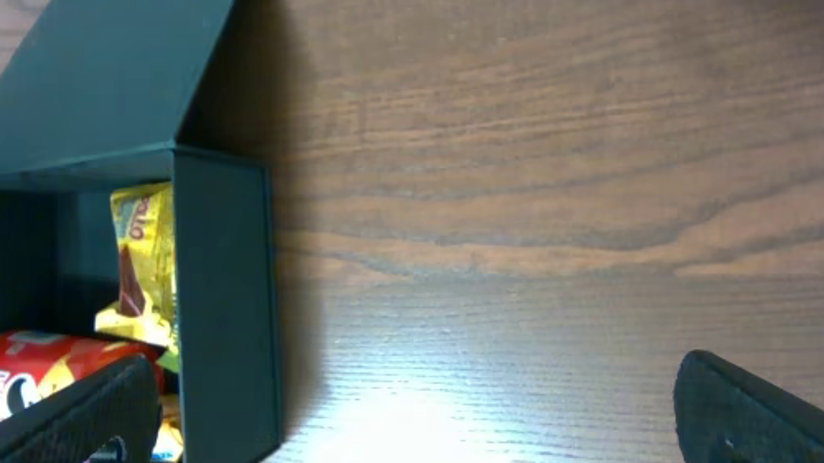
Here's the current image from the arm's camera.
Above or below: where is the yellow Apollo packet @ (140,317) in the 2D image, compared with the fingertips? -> above
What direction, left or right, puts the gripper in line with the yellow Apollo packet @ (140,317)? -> left
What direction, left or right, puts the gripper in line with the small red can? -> left
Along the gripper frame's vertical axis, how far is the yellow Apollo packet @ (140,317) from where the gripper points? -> down: 0.132 m
